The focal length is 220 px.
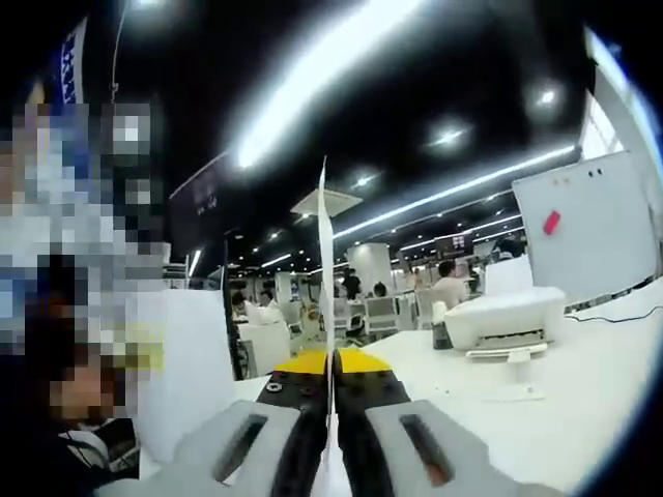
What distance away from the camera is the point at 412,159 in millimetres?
2983

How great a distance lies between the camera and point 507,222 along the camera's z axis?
4085 mm

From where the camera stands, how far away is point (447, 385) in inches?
15.39

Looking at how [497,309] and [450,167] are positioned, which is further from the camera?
[450,167]

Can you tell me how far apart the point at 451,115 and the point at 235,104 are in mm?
2533

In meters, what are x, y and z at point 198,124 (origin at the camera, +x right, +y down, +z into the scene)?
(-1.521, -1.444, 1.817)

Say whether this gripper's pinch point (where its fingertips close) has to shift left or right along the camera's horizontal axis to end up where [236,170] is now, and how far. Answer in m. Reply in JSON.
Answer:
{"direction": "left", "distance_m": 0.372}

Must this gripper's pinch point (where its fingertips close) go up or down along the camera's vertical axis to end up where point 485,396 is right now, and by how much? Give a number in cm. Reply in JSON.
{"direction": "down", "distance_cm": 23.7}

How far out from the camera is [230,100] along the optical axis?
1657 mm

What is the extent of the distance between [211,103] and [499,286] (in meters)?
2.72

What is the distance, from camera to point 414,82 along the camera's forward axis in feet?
5.40

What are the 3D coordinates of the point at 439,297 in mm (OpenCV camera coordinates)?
(1123, 482, 2052)

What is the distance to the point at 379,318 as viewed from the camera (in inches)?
115.40

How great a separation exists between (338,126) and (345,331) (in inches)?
125.08

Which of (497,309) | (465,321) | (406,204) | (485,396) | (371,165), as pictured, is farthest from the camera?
(406,204)

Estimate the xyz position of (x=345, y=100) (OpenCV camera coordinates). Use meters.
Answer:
(0.141, -1.622, 1.935)

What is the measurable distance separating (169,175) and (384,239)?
5123 mm

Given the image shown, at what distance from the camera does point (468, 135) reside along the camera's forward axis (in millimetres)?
2350

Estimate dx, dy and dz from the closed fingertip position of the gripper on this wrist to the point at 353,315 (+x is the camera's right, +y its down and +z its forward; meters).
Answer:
(0.350, 1.018, 3.434)

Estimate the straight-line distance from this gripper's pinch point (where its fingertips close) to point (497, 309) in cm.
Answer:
60.7

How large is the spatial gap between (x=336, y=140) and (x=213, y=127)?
153.1 centimetres

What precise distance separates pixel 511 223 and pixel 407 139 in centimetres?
378.5

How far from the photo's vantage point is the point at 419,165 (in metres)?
3.10

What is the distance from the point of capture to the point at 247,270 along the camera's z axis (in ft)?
17.09

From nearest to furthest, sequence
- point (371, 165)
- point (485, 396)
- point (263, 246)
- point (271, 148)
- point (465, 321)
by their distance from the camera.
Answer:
point (485, 396)
point (465, 321)
point (271, 148)
point (371, 165)
point (263, 246)

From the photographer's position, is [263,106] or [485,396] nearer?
[485,396]

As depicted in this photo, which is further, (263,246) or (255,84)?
(263,246)
